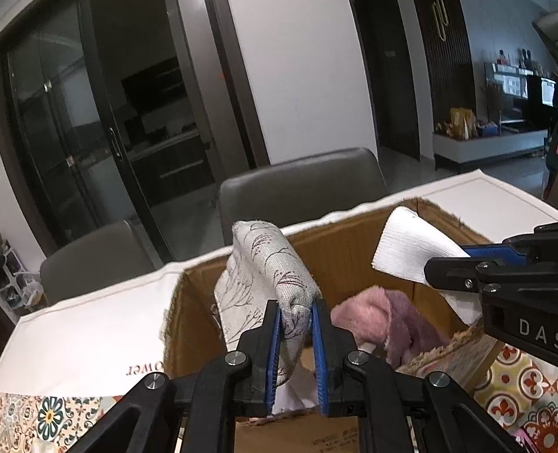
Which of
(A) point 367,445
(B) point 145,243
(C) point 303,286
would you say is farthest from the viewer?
(B) point 145,243

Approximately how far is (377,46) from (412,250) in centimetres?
332.8

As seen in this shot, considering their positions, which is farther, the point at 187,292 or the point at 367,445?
the point at 187,292

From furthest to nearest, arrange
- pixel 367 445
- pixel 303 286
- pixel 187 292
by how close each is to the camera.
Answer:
pixel 187 292, pixel 303 286, pixel 367 445

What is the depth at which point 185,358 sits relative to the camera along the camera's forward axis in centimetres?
15.5

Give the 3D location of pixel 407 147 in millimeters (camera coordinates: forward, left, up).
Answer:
(2734, -1467, 940)

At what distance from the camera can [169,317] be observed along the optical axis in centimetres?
16.6

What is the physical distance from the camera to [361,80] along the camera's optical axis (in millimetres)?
1155

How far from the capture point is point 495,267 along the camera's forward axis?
8.3cm

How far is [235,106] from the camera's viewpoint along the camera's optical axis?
1.196 m

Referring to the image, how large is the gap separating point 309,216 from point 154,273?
35.4 centimetres

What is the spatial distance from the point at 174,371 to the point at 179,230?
2411mm

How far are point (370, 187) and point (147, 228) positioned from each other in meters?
1.309

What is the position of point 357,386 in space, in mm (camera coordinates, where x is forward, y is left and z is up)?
(66, -23, -47)

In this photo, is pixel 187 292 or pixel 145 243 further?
pixel 145 243

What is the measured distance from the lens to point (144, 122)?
2961mm

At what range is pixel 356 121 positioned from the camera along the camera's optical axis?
4.117 ft

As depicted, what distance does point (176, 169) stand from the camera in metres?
3.019

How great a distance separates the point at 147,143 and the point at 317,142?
2.786 m

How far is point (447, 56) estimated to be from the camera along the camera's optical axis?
174.8 cm

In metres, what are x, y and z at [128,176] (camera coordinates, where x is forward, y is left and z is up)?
(1.254, 0.814, 0.278)

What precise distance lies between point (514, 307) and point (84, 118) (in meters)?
1.645
